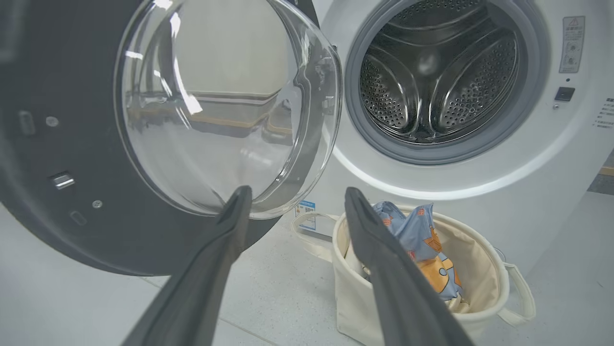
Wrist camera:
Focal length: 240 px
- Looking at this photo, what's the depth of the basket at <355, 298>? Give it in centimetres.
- Approximately 44.0 cm
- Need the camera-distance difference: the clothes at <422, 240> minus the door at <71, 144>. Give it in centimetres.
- Approximately 25.7 cm
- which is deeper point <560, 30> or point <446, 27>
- Point <446, 27>
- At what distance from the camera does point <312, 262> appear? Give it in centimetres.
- Approximately 69.1 cm
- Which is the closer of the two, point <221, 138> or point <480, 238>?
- Point <221, 138>
